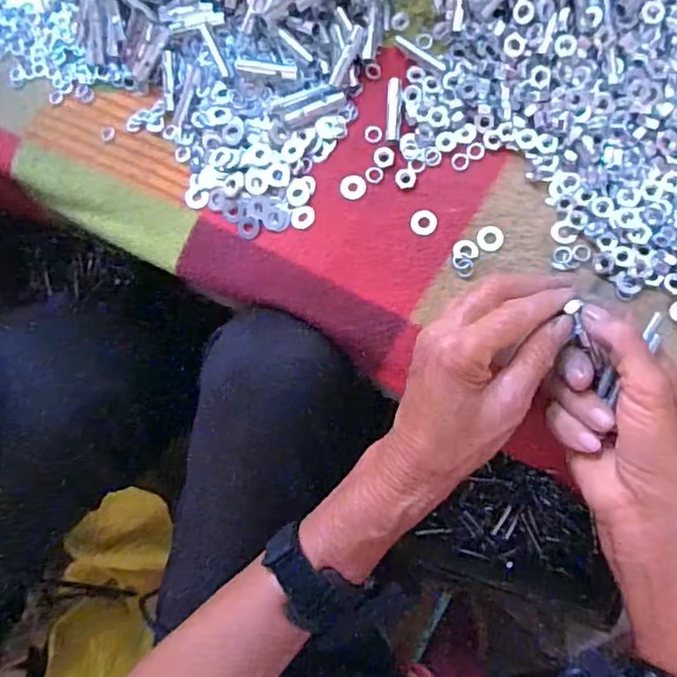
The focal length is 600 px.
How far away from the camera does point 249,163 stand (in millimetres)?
435

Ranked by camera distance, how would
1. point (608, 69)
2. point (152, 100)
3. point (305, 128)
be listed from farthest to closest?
1. point (152, 100)
2. point (305, 128)
3. point (608, 69)

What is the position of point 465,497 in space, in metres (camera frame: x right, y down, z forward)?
(0.151, 0.188, 0.702)

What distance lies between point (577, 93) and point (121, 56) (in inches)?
13.44

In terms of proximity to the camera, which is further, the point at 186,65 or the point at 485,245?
the point at 186,65

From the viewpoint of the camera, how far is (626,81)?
1.198 ft

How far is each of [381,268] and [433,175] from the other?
0.246 feet

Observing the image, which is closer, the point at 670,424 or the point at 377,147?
the point at 670,424

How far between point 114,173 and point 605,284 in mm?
366

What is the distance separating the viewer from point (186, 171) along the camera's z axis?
0.453 metres

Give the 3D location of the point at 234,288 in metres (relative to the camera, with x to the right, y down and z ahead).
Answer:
(-0.074, -0.036, 0.439)

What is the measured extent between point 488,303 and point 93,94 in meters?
0.370

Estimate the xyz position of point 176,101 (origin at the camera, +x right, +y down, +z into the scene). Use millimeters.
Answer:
(-120, -178, 459)

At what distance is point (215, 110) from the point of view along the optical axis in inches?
17.42

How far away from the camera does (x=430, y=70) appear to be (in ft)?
1.352

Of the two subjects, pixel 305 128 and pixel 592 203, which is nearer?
pixel 592 203

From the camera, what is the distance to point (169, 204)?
0.452 metres

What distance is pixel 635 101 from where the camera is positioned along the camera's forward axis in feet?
1.185

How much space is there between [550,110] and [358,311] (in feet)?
0.595

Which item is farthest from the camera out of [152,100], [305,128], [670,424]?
[152,100]

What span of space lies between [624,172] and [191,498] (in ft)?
1.202

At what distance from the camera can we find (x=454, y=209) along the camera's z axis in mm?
400

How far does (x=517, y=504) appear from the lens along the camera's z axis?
694mm
